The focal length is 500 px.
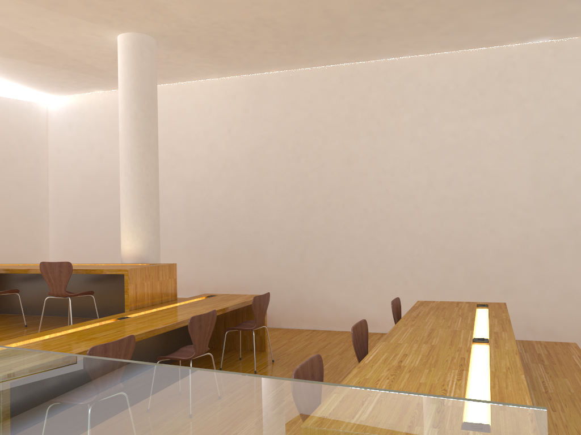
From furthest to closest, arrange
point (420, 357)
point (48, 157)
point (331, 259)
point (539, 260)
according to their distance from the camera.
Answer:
point (48, 157)
point (331, 259)
point (539, 260)
point (420, 357)

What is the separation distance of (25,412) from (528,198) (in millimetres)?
5268

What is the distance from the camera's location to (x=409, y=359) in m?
2.58

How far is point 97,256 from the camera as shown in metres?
7.87

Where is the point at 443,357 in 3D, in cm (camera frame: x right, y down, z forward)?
(79, 73, 260)

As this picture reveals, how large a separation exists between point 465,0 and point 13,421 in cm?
487

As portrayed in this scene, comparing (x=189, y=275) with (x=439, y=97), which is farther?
(x=189, y=275)

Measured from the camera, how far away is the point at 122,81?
5599 mm

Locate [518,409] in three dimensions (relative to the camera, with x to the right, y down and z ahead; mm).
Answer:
(635, 534, 1399)

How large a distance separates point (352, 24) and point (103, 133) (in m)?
4.45

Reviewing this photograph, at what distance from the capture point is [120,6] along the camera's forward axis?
5.01 meters

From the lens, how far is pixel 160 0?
16.1ft

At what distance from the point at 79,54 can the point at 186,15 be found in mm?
1892

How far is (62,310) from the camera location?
576 cm

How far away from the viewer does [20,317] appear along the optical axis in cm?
582

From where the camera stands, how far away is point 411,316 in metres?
3.84

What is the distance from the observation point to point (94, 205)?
311 inches

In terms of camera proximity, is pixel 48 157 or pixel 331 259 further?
pixel 48 157

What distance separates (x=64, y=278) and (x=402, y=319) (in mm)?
2992

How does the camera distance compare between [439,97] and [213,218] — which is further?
[213,218]

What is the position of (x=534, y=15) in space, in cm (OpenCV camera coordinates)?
(244, -203, 503)

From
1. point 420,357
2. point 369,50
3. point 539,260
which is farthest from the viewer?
point 369,50

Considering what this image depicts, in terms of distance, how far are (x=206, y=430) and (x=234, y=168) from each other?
540 centimetres
